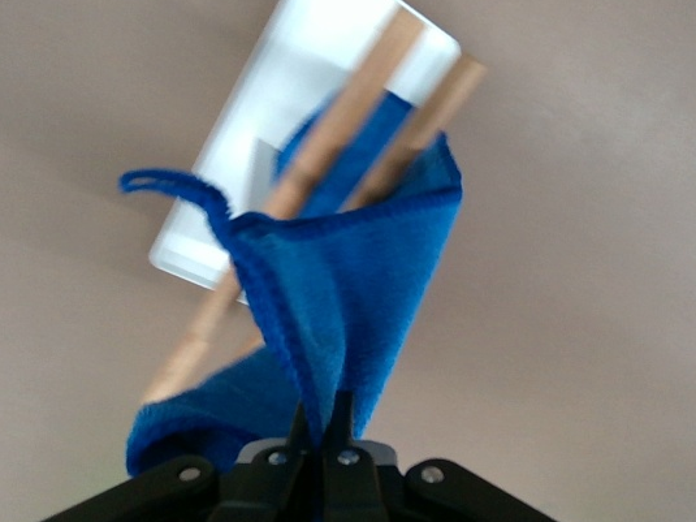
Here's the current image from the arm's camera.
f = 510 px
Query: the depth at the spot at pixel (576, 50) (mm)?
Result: 326
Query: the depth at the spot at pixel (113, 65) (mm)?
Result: 300
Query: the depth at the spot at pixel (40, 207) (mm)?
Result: 344
